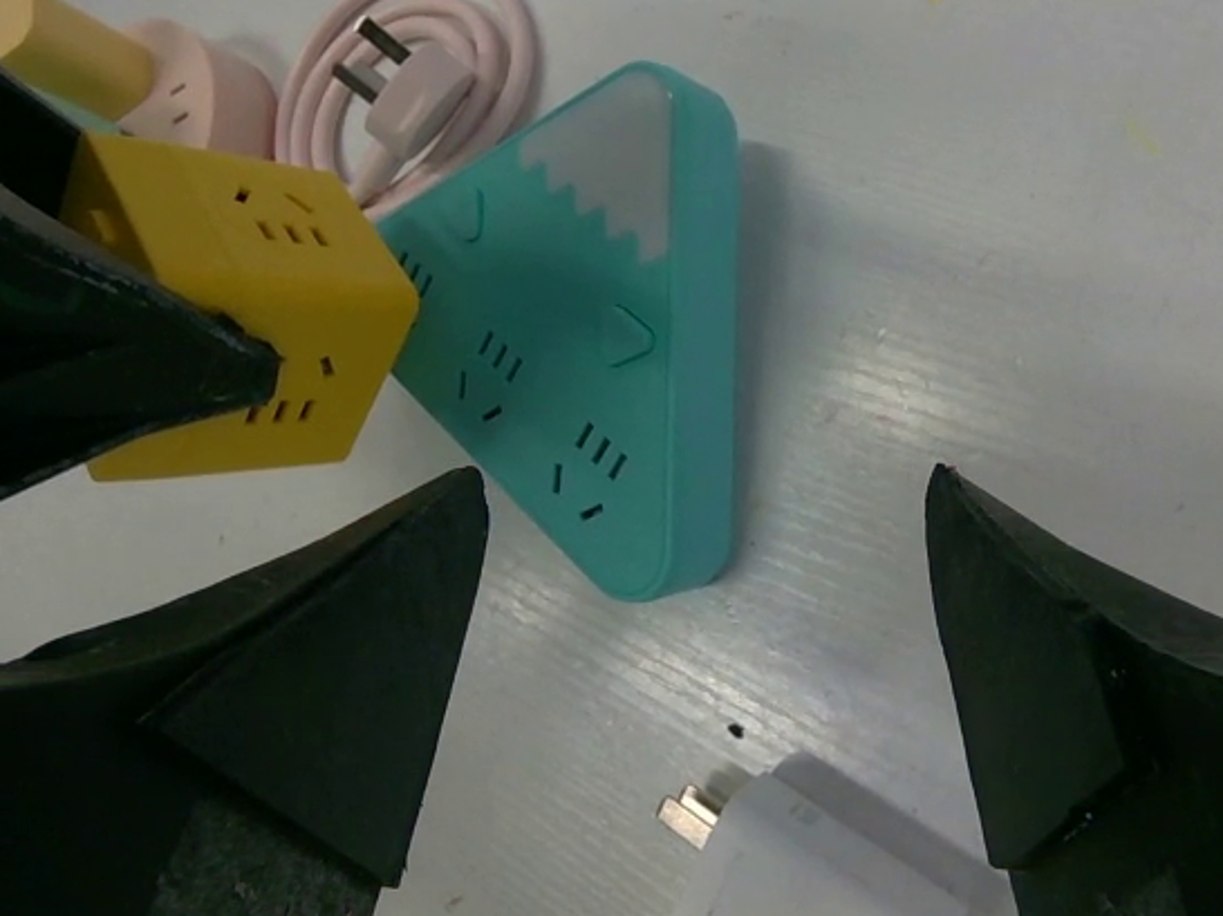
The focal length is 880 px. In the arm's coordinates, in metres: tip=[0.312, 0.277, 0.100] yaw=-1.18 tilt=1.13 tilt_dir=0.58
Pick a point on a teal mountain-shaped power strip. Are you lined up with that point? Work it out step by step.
Teal mountain-shaped power strip: pixel (567, 263)
Where the gripper would land if it went straight down: (845, 523)
Offset right in the image ≈ -0.059 m
Offset up in the image ≈ 0.065 m
Image right, in the arm's axes = (cos(yaw), sin(yaw)) = (cos(-1.18), sin(-1.18)) = (0.381, -0.925)
Image up, in the arm's axes = (-sin(yaw), cos(yaw)) = (0.925, 0.381)
Move = offset right × image right + offset up × image up = -0.059 × (0.381, -0.925) + 0.065 × (0.925, 0.381) = (0.038, 0.079) m
New position = tip + move = (0.312, 0.277) + (0.038, 0.079) = (0.350, 0.356) m
Distance to move = √(0.038² + 0.079²) = 0.088 m
Lined up (within 0.02 m)? 0.088 ≥ 0.02, so no
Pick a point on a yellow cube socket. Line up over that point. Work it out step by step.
Yellow cube socket: pixel (263, 242)
Where the gripper would land if it went straight down: (845, 523)
Offset right in the image ≈ -0.107 m
Offset up in the image ≈ 0.059 m
Image right, in the arm's axes = (cos(yaw), sin(yaw)) = (cos(-1.18), sin(-1.18)) = (0.381, -0.925)
Image up, in the arm's axes = (-sin(yaw), cos(yaw)) = (0.925, 0.381)
Move = offset right × image right + offset up × image up = -0.107 × (0.381, -0.925) + 0.059 × (0.925, 0.381) = (0.014, 0.121) m
New position = tip + move = (0.312, 0.277) + (0.014, 0.121) = (0.326, 0.398) m
Distance to move = √(0.014² + 0.121²) = 0.122 m
Already lined up (within 0.02 m)? 0.122 ≥ 0.02, so no
